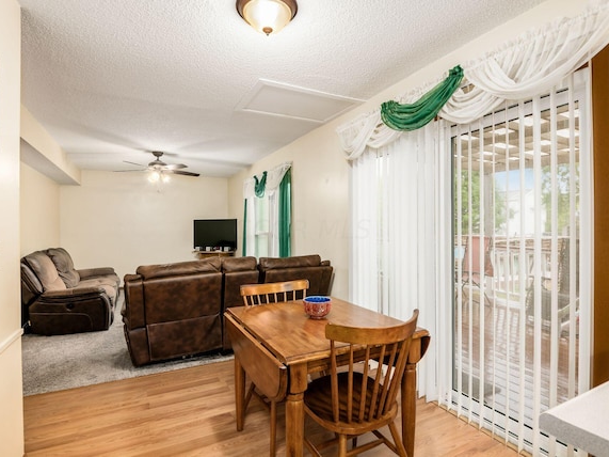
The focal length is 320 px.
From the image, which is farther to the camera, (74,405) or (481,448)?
(74,405)

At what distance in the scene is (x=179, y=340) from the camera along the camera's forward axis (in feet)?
9.85

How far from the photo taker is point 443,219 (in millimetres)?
2347

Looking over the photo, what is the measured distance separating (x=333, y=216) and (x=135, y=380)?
2484mm

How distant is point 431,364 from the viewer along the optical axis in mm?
2415

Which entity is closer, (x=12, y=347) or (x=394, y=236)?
(x=12, y=347)

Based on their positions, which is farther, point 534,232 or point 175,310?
point 175,310

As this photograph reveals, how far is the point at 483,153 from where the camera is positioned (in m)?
2.06

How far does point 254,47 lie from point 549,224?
212 centimetres

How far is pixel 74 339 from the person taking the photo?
366 cm

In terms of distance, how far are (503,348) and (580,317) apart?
48 centimetres

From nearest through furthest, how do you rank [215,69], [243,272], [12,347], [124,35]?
[12,347]
[124,35]
[215,69]
[243,272]

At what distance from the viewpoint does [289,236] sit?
15.3ft

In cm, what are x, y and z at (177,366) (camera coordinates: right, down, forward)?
(-119, 129, 298)

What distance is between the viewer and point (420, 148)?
2.46 meters

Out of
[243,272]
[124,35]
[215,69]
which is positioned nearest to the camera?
[124,35]

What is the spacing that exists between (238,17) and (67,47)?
1264mm

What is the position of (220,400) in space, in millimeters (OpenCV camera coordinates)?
(-634, 1294, 2397)

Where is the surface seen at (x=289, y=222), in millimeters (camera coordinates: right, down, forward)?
(-218, -86, 4655)

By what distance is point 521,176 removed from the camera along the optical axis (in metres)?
1.85

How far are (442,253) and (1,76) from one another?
2.72 metres

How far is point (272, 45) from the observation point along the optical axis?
7.16 ft

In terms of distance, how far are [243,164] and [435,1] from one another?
475 cm
